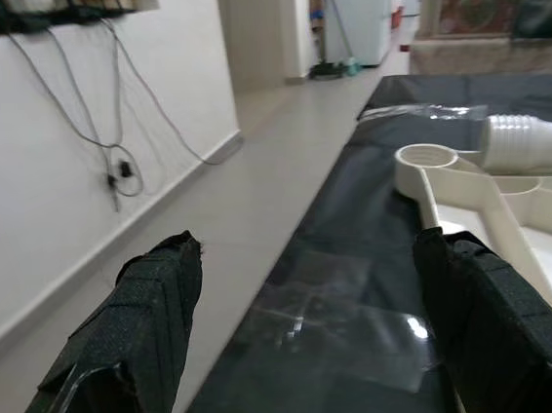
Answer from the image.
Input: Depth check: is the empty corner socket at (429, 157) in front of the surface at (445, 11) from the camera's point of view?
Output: yep
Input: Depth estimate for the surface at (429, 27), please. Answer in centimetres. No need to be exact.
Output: about 101 cm
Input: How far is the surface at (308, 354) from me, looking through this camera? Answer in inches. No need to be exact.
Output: about 9 in
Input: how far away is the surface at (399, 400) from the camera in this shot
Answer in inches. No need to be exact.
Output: about 8 in
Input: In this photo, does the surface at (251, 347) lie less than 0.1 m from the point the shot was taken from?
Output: nope
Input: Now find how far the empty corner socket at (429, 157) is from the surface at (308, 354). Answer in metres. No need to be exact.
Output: about 0.22 m
